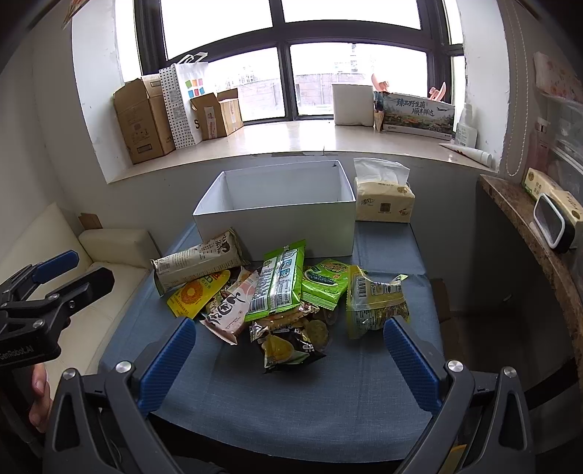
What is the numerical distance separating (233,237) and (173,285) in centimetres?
14.8

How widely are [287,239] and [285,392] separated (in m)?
0.257

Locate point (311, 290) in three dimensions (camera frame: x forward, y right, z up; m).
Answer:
(0.293, 0.027, -0.070)

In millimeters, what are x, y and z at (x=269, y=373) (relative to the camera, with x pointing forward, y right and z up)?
(268, -29, -184)

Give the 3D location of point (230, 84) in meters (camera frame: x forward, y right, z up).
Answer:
(0.960, -0.309, 0.804)

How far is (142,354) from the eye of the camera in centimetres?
6.9

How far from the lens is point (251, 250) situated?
1.407ft

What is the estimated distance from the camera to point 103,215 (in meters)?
0.873

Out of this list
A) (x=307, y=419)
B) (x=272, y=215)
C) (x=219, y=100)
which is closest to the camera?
(x=307, y=419)

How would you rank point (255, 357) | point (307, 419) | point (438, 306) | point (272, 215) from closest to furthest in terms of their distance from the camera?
point (307, 419)
point (255, 357)
point (272, 215)
point (438, 306)

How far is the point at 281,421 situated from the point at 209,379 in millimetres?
119

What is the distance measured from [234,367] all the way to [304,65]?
117.8cm

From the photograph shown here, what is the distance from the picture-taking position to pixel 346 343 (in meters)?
0.291

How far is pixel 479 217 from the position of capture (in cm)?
55.2

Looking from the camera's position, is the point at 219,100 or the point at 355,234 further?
the point at 219,100

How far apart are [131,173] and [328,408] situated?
100.1 centimetres

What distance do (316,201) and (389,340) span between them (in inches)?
19.84

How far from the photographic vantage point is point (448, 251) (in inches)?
25.93

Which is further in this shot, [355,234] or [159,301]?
[355,234]

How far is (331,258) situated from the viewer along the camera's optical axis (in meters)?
0.430

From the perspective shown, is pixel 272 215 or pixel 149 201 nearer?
pixel 272 215

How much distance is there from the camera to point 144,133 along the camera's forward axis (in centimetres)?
77.2

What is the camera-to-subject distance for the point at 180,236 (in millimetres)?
554
